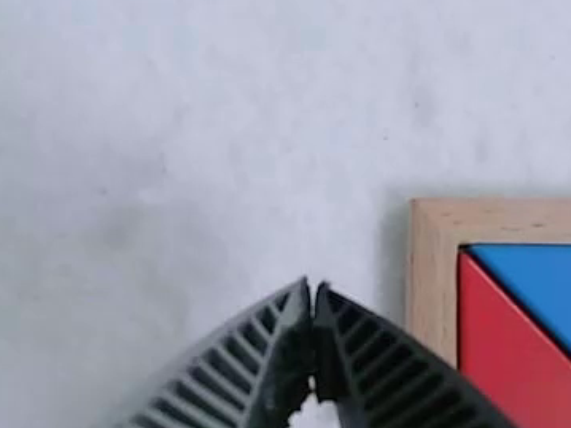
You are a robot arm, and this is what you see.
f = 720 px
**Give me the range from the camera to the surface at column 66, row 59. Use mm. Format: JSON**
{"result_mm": 163}

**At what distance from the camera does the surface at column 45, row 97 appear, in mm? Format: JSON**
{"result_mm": 162}

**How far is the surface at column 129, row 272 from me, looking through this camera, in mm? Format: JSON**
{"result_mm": 158}

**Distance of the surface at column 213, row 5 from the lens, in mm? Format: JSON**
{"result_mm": 163}

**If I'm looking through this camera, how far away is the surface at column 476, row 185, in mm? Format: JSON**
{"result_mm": 157}

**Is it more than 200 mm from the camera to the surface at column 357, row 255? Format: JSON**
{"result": false}

